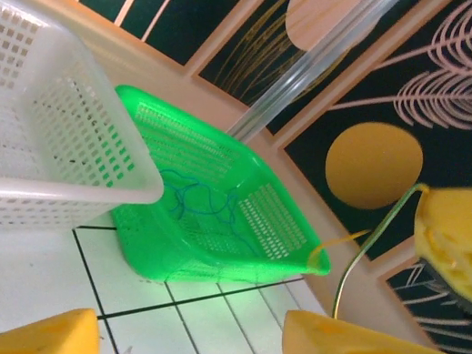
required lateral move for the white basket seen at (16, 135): left
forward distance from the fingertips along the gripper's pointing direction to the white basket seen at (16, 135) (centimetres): 31.4
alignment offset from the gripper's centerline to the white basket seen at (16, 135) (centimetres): left by 18.7, down by 4.2
